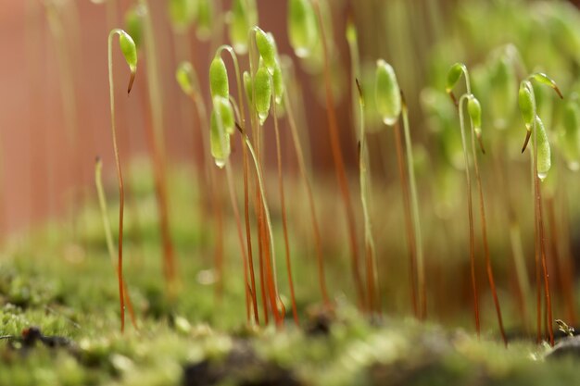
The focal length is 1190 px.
**How far back from the lens is the green spore capsule at [387, 93]? Roughly is fine.**
It's about 6 centimeters away.

**what depth is the curved stalk at [119, 174] at
Roughly is fine.**
Roughly 6 centimeters from the viewpoint.

**Depth of the thin orange stalk at [470, 217] from the viewer? Roughly is fine.**
6 centimeters, roughly.

**distance camera the reddish stem at [408, 216]
Roughly is fine.**
7 centimeters from the camera.

**Compute the depth of the point at [538, 143] in camera coordinates. Roughly is fine.**
Its depth is about 6 centimeters.

**Depth estimate for the point at [574, 145], please. Roughly is fine.**
It's about 6 centimeters away.

